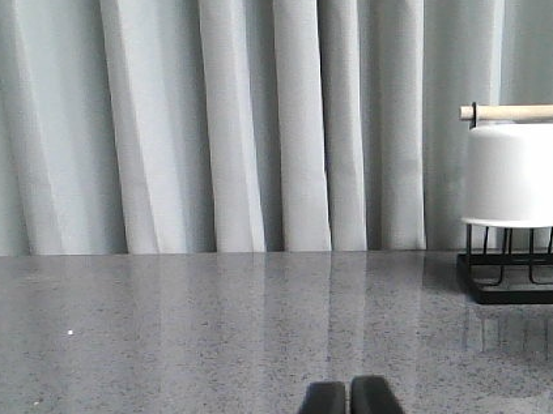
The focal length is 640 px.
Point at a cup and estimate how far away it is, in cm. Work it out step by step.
Pixel: (515, 167)
Opposite edges: (536, 124), (536, 226)
Apparent size = 226 - 124 = 102 px
Physical size ≈ 8.7 cm
Depth = focal length · physical size / apparent size = 640 · 8.7 / 102 = 54.6 cm
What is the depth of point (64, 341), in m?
0.53
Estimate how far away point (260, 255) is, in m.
0.78
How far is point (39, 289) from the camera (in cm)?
65.5
